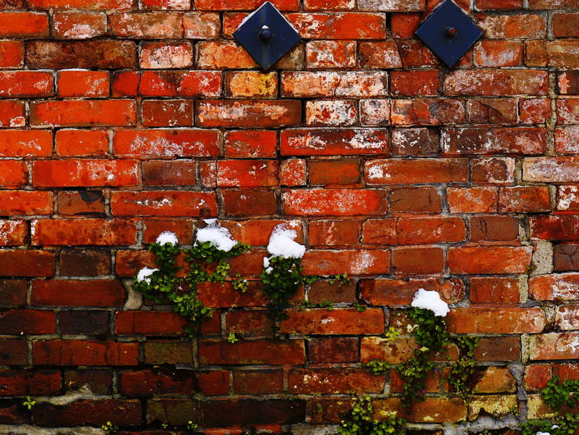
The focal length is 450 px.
Input: For this image, determine the depth of the black metal plate at 440,36.
Output: Approx. 0.90 m.
Input: Give me the range from the camera to pixel 370,321.
Output: Approx. 0.94 m.
Input: What distance is the white snow clump at 430,302 from the camera at?
Output: Approx. 0.92 m.
Input: How much distance separates the camera from the red brick at 81,54?
Output: Approx. 0.90 m.
Input: From where this photo was taken, how far away is pixel 201,202?
Output: Approx. 0.92 m.
Input: At what distance from the camera does pixel 425,209 appear?
Output: Approx. 0.93 m.
Input: Distance from camera to pixel 179,131: does it exceed 2 m? Yes or no?
Output: No.
